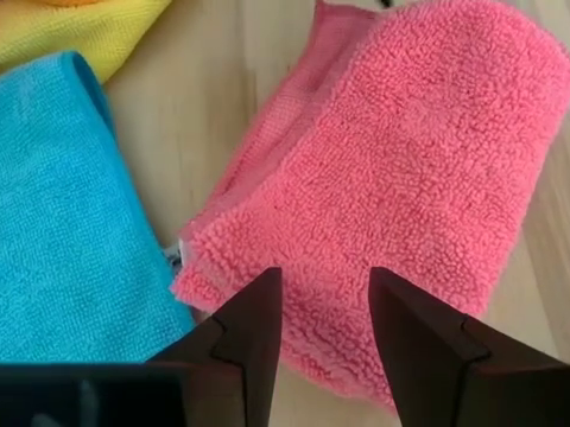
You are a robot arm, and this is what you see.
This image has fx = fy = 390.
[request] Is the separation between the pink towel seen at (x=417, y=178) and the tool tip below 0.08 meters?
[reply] Yes
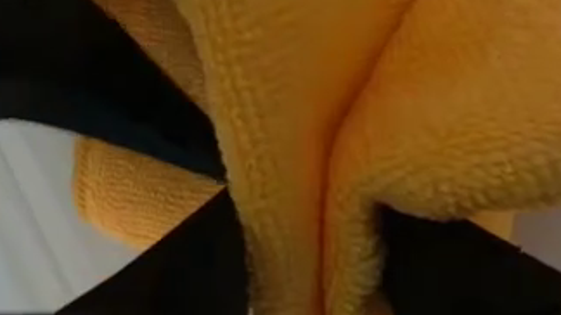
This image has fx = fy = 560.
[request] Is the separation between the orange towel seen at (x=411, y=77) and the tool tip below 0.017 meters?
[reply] No
